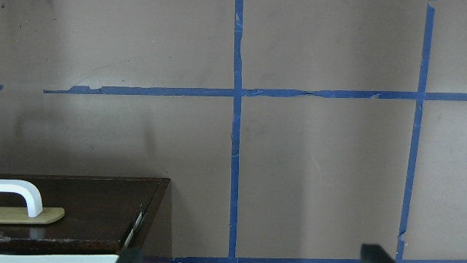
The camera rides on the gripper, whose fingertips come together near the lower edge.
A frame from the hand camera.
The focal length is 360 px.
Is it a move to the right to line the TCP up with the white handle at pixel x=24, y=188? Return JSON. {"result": false}
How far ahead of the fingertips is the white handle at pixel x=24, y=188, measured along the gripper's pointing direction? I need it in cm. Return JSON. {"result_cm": 19.5}
